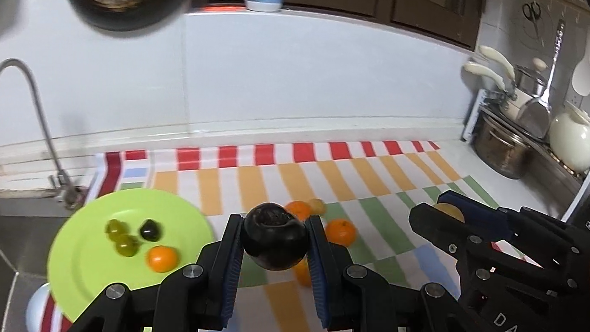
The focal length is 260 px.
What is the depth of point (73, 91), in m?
0.34
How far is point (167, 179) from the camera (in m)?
0.40
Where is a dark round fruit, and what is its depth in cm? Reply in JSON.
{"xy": [273, 236], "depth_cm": 10.1}
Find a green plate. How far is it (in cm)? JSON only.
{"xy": [84, 261], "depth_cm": 24.0}
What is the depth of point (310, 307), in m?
0.24
